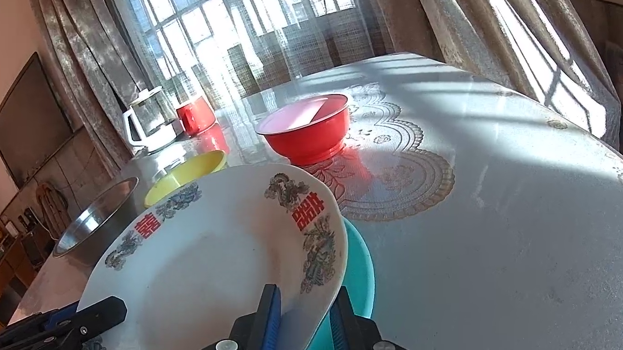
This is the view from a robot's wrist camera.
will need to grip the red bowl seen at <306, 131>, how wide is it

About 9.1 cm, judging by the image.

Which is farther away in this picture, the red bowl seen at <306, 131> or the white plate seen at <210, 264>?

I think the red bowl.

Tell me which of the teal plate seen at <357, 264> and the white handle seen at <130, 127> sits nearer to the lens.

The teal plate is closer to the camera.

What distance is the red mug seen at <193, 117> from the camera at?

Somewhere near 64.1 cm.

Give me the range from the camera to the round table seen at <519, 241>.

That's 14.5 cm.

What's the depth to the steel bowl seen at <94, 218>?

Looks like 37.7 cm.

